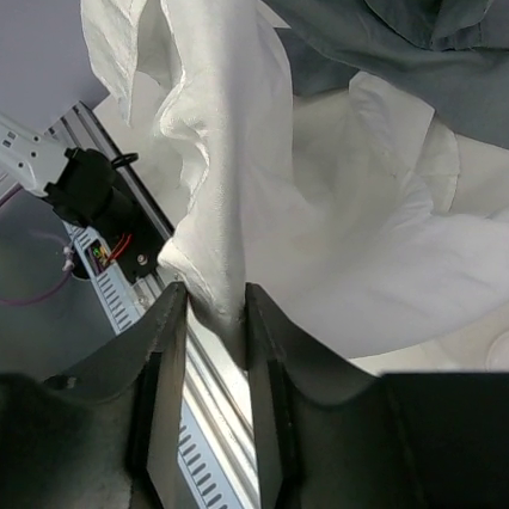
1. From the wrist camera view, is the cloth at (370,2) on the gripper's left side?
nope
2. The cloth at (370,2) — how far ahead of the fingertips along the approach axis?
40.7 cm
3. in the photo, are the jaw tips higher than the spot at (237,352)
yep
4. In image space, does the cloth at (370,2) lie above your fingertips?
yep
